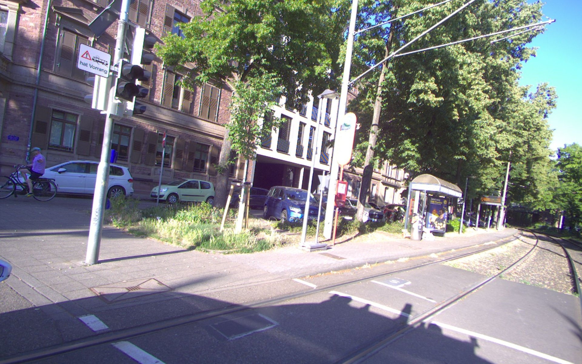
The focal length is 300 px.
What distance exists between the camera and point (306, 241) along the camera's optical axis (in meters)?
8.37

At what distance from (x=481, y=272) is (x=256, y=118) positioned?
7.85 m

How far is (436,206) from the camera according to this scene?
16.4m

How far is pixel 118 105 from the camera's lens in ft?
14.7

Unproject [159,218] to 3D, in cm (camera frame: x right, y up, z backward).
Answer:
(-383, -79, -864)

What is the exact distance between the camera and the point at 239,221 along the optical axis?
915 centimetres

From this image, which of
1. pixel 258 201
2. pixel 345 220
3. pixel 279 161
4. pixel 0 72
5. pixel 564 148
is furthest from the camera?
pixel 564 148

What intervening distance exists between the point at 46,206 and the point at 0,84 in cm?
914

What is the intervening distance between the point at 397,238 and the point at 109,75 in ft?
39.0

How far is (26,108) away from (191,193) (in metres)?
8.45

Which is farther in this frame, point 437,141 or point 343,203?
point 437,141

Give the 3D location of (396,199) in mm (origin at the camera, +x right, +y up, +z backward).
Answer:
(16912, -1511, -48457)

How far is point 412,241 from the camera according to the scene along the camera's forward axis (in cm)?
1303

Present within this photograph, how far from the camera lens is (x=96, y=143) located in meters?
16.5

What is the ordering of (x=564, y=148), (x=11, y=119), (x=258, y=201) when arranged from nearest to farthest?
1. (x=11, y=119)
2. (x=258, y=201)
3. (x=564, y=148)

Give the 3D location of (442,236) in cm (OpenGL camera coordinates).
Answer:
(884, -265, -1766)

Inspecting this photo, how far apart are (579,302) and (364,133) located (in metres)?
12.2

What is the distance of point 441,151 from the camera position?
16425mm

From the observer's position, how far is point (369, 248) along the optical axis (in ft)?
29.9

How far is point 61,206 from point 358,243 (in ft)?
30.7

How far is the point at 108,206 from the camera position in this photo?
4634 mm

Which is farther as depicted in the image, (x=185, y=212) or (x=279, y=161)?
(x=279, y=161)

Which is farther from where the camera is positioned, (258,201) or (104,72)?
(258,201)
